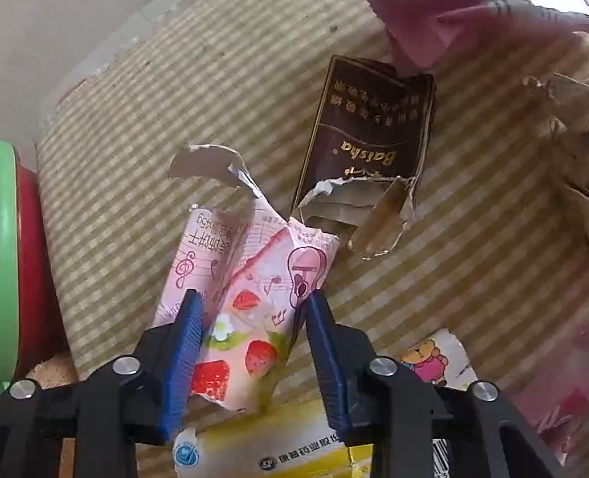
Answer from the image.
- In three-dimensional space, how far apart are the striped tablecloth at pixel (230,71) and the surface at (15,205)?
A. 2.0 cm
B. 17.4 cm
C. 4.1 cm
D. 8.5 cm
- B.
- In three-dimensional space, how far apart are the surface at (469,165) and the pink strawberry wrapper at pixel (253,287)?
A. 10.3 cm
B. 18.9 cm
- A.
- In three-dimensional space, how far apart are the surface at (111,460) and the surface at (489,309)?
A. 13.5 cm
B. 6.6 cm
C. 27.6 cm
D. 56.5 cm
- A.
- In three-dimensional space, how far apart are the surface at (115,341) and the surface at (78,347)?
A. 3.4 cm
B. 1.9 cm
C. 6.0 cm
- A.
- How far into the scene is the pink strawberry wrapper at pixel (253,287), counting from the camera?
A. 11.3 cm
B. 22.3 cm
- A.
